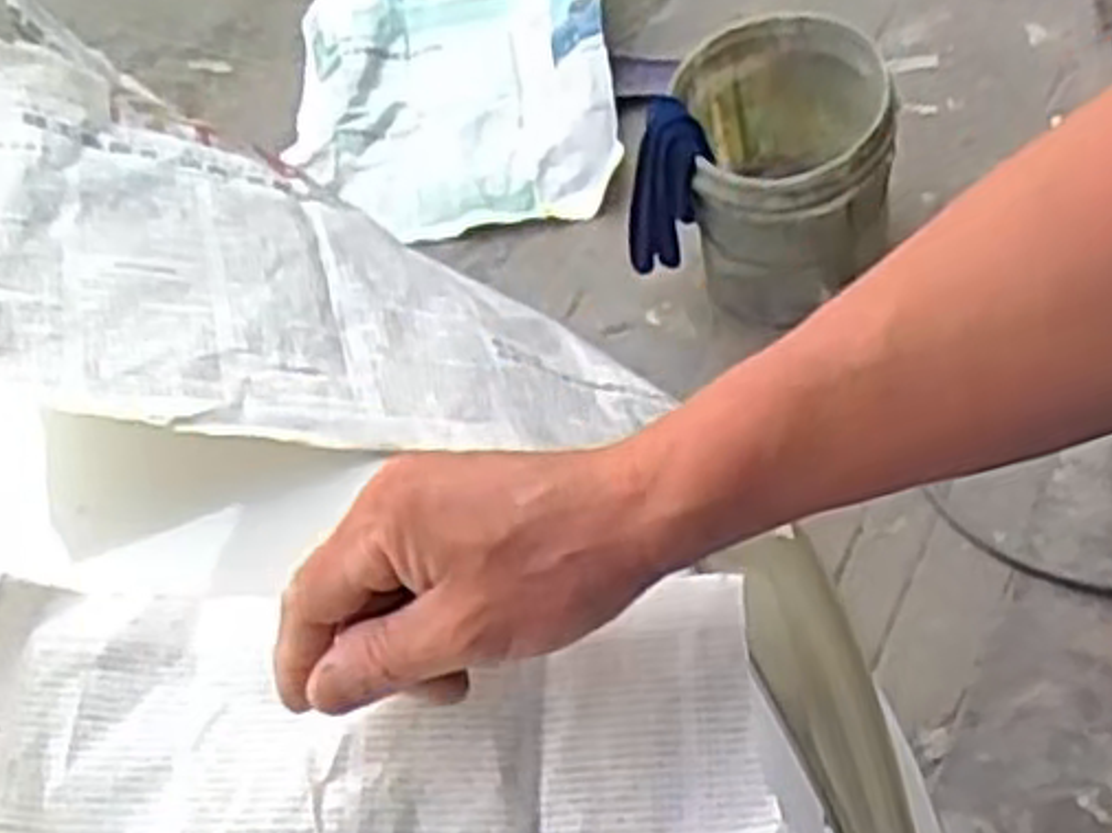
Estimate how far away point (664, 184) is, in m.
1.585
